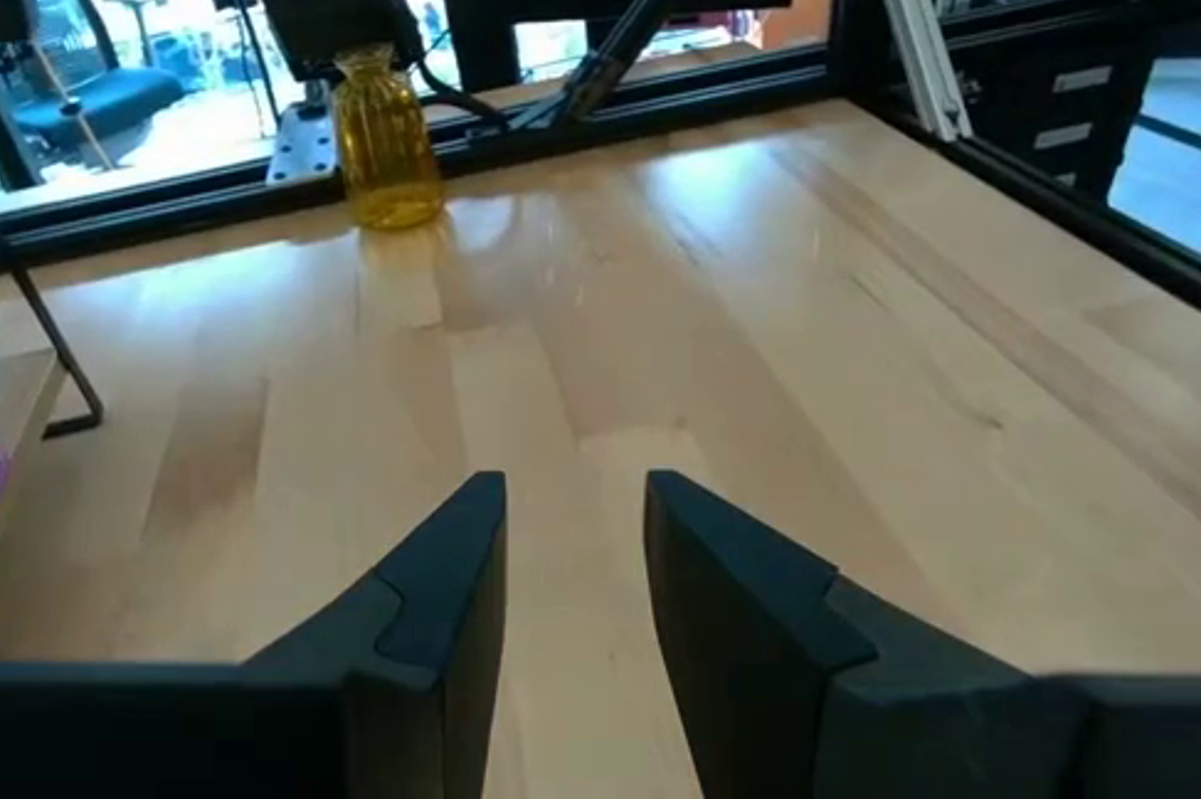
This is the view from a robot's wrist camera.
Prompt: Could you tell me whether the yellow vase would fit into a gap 1in wide?
a: No b: Yes
Response: a

Prompt: Estimate the camera's range to the yellow vase.
a: 11.1in b: 58.3in c: 19.3in d: 33.5in
Response: c

